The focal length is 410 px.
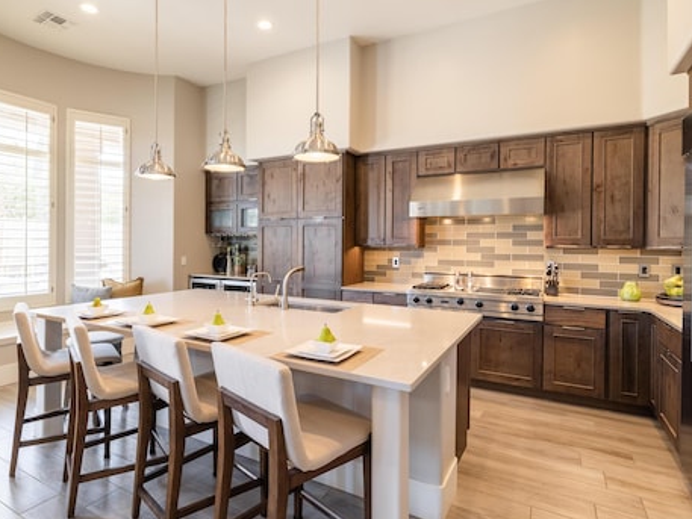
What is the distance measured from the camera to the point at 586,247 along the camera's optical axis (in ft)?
13.1

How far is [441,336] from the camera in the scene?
2.16 m

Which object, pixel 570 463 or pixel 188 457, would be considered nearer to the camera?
pixel 188 457

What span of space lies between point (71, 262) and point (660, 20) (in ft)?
21.1

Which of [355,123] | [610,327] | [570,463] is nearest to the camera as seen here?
[570,463]

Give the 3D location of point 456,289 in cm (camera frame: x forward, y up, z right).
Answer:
(435, -31, 112)

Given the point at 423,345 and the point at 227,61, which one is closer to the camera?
the point at 423,345

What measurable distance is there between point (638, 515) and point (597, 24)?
12.5 ft

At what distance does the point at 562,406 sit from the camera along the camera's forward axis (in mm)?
3770

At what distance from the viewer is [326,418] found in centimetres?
181

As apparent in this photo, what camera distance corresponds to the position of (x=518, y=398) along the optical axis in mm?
3916

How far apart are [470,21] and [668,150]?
2.17 meters

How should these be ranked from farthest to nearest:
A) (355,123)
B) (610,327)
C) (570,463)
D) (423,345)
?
(355,123) > (610,327) > (570,463) > (423,345)

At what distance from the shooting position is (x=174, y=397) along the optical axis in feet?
5.81

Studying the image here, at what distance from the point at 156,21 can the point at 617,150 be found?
4.38 meters

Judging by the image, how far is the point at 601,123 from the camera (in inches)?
148

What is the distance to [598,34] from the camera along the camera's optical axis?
149 inches

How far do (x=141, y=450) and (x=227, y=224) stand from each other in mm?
4125

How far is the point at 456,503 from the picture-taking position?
7.59 ft

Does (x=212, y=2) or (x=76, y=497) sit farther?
(x=212, y=2)

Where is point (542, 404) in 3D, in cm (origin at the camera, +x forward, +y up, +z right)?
(379, -127, 171)

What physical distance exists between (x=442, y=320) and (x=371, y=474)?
1135 mm

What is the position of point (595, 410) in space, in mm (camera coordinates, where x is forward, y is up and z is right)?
(3695, -1281, 2105)
